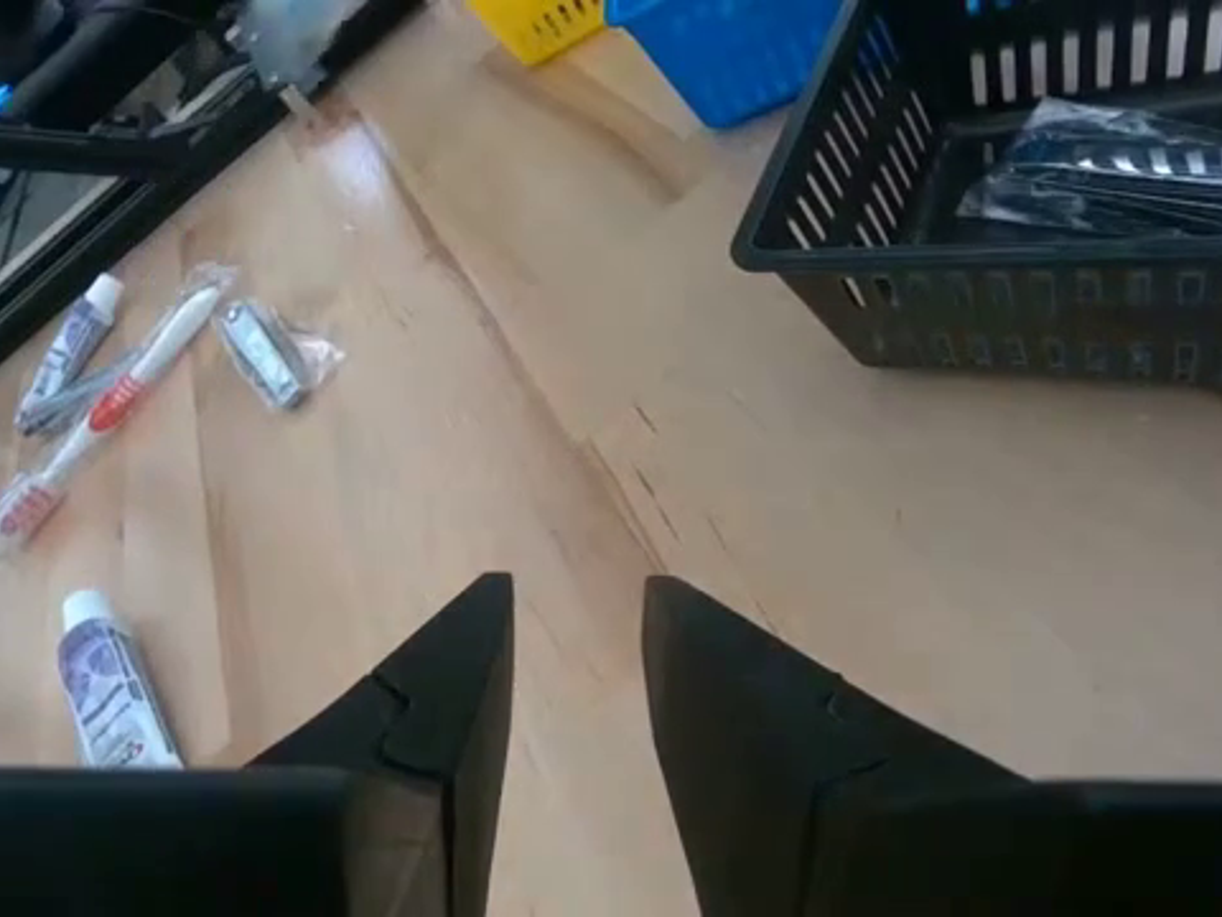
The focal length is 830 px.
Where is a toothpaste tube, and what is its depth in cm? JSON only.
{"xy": [123, 729], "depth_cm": 26.5}
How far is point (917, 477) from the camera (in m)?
0.185
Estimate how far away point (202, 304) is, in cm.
42.4
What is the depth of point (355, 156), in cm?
43.8
